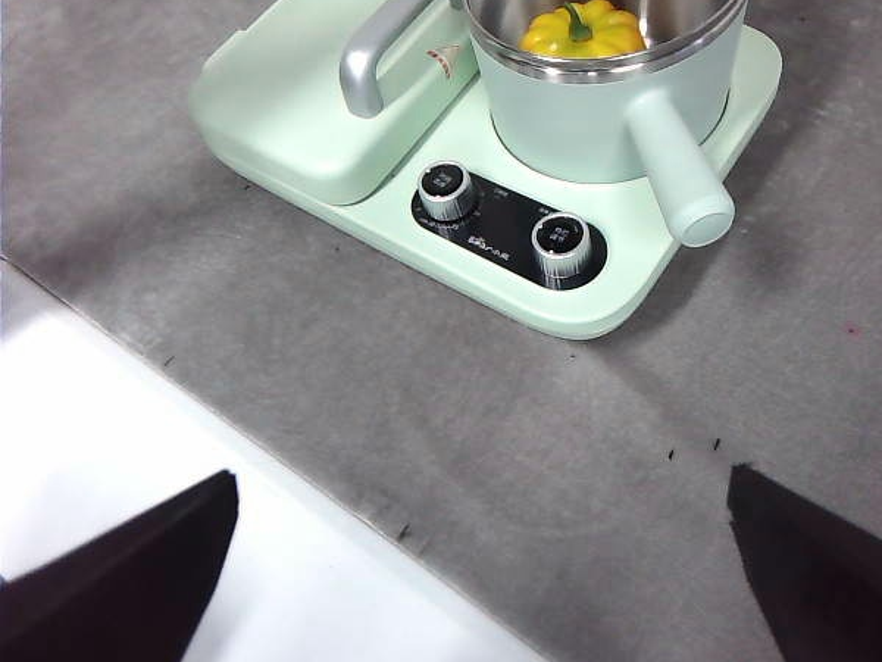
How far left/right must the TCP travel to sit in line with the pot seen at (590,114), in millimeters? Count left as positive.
-58
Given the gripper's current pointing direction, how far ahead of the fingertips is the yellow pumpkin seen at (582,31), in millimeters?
327
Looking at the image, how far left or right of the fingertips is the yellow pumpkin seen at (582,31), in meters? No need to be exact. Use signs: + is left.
-0.06
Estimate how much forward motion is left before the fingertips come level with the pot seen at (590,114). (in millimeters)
270
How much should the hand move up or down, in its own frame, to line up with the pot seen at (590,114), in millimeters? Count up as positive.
51
